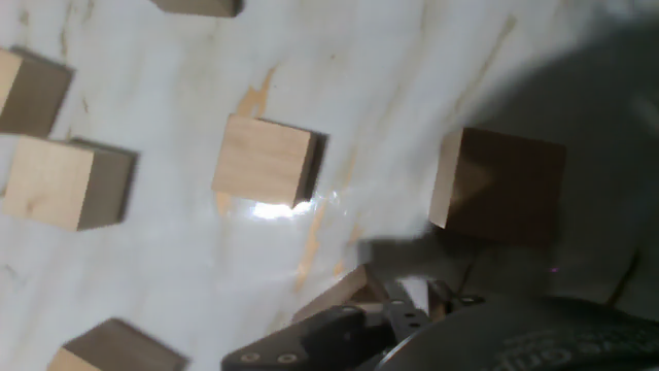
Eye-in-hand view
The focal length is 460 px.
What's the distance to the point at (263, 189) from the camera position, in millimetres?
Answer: 275 mm or so.
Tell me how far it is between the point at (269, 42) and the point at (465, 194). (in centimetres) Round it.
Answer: 17 cm or so.
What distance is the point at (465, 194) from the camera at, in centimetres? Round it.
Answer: Around 26 cm.
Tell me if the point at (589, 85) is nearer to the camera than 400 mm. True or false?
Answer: True.
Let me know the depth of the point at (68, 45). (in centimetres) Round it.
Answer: About 33 cm from the camera.
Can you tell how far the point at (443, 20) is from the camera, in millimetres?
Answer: Around 317 mm.
